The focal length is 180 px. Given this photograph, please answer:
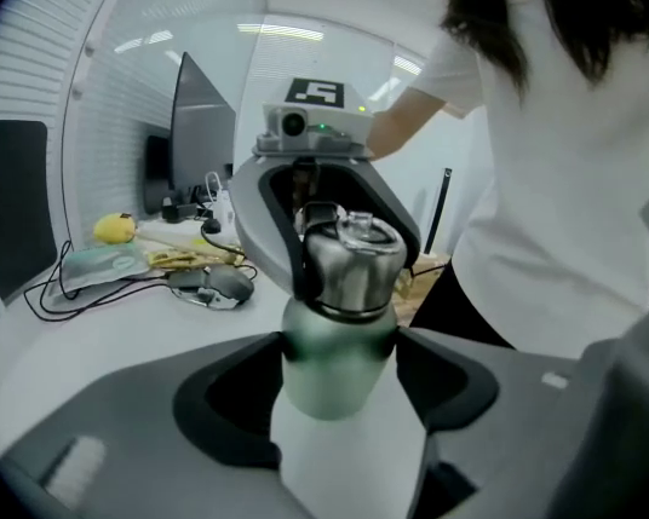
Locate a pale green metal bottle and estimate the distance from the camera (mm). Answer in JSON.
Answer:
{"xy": [334, 362], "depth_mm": 99}

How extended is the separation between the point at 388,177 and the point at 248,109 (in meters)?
1.346

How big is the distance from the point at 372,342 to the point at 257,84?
177.7cm

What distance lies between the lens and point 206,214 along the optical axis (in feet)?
1.652

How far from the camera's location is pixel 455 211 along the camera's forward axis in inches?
68.39

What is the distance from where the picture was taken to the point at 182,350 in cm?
14.8

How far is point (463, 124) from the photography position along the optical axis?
4.504 feet

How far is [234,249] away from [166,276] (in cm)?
11.4

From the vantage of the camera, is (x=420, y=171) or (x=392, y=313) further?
(x=420, y=171)

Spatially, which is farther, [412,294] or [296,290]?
[412,294]

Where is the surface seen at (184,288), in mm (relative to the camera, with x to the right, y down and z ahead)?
(-171, 38, 194)

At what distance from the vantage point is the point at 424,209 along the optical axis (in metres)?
1.770

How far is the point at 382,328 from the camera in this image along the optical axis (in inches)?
3.89

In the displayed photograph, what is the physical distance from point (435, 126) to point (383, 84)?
0.684 meters

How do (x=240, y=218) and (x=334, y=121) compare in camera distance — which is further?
(x=334, y=121)

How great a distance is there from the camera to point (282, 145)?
0.122 meters

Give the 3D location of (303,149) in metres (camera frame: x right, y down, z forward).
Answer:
(-0.018, -0.087, 0.128)

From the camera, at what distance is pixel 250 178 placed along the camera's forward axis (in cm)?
10.4
